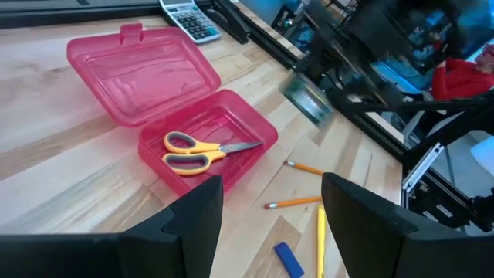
Is the orange pencil near (296, 201) positioned on the right or on the left of the yellow-handled scissors near (203, 151), as seen in the image?
=> Right
Toward the yellow-handled scissors near (203, 151), does the orange pencil near (296, 201) need to move up or down in the image?
=> Up
